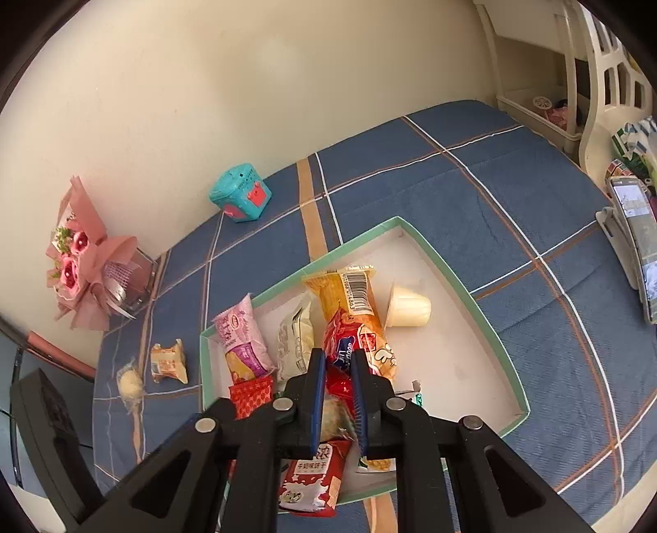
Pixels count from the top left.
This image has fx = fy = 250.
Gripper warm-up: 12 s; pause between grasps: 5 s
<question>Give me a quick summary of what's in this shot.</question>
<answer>A black gripper reaches over a table with a blue checked cloth, where a tray of snack packets and a cup sits near a pink bouquet and a teal box.</answer>
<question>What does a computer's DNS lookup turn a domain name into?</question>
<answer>An IP address</answer>
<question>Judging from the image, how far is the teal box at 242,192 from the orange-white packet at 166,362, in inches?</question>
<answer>11.7 inches</answer>
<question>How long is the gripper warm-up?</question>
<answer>12 s</answer>
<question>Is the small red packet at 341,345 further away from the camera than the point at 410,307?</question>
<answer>nope</answer>
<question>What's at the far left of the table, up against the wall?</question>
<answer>It's a bouquet of pink flowers in pink wrapping.</answer>
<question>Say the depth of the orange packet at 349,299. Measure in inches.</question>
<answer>I'd estimate 8.3 inches.</answer>
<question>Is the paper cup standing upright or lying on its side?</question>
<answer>It's lying on its side.</answer>
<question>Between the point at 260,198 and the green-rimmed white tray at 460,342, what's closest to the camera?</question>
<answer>The green-rimmed white tray at 460,342 is the nearer one.</answer>
